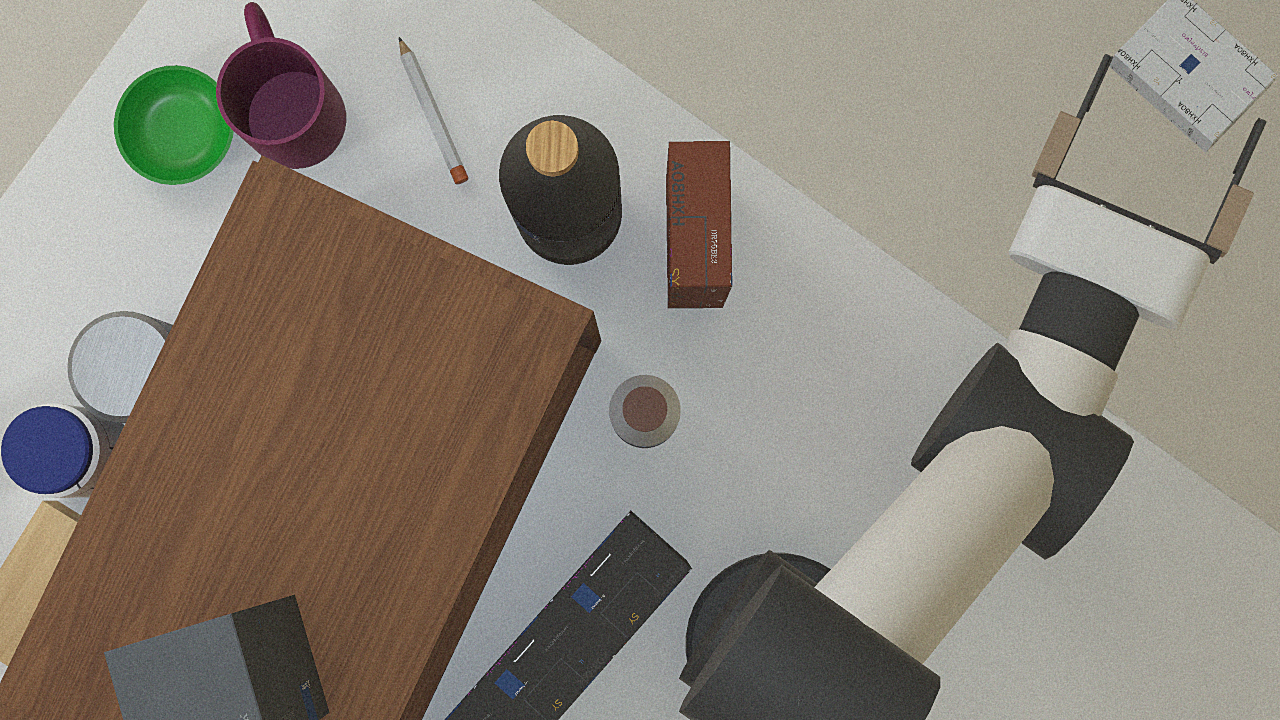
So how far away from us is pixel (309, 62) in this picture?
about 1.51m
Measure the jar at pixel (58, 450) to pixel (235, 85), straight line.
about 0.28m
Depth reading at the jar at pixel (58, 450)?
about 1.44m
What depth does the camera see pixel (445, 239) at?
about 1.58m
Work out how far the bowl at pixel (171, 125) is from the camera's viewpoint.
about 1.58m
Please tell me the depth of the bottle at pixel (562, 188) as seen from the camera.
about 1.34m
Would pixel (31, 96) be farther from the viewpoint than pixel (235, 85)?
yes
